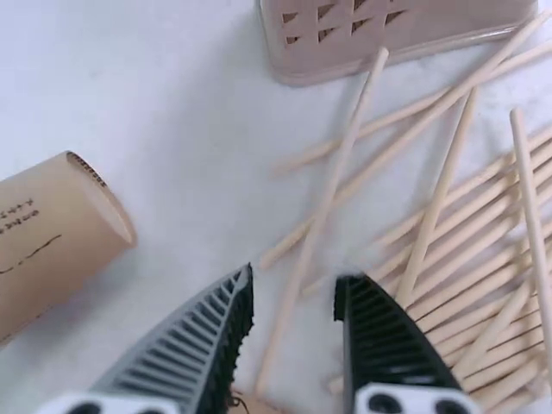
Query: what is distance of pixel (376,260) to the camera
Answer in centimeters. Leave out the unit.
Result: 17.8
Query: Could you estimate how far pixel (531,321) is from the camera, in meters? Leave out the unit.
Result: 0.169
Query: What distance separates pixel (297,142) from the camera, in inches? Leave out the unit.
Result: 7.7
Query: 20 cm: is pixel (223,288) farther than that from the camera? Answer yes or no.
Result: no
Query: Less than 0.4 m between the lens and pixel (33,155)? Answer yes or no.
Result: yes
